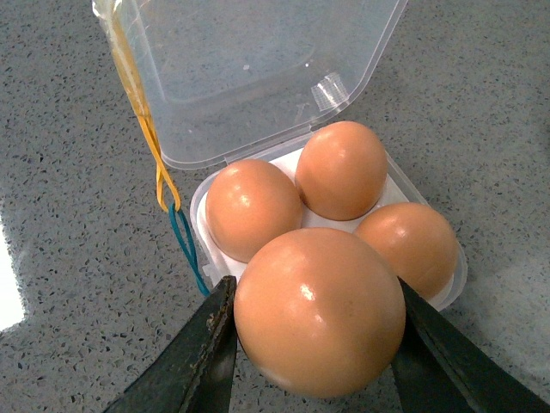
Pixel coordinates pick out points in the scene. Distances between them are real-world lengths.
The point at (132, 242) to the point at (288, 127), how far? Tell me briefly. About 101 mm, straight-line.
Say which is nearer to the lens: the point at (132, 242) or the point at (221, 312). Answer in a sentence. The point at (221, 312) is closest.
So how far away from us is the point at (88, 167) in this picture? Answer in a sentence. I'd say 199 mm.
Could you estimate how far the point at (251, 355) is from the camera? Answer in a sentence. The depth is 79 mm.
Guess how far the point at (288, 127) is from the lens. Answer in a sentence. The depth is 173 mm.
